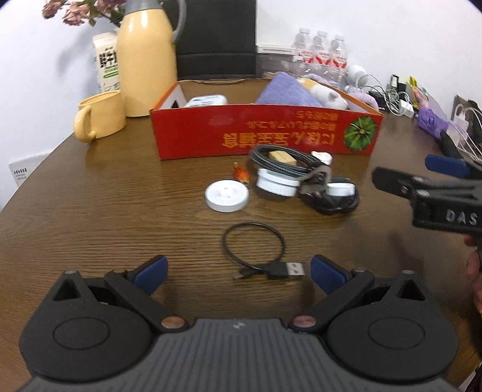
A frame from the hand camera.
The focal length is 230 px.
### Okay, the white cap at 226,195 versus the milk carton: which one's closer to the camera? Reply in plain English.
I'd say the white cap.

### How wide does the hand have to open to take the white cap at 226,195? No need to be exact. Reply in plain English.
Somewhere near 4 cm.

### How far is the cardboard box at 208,131 from me, looking through this camera? No need to be exact. Reply in plain English.
It's roughly 26 cm from the lens.

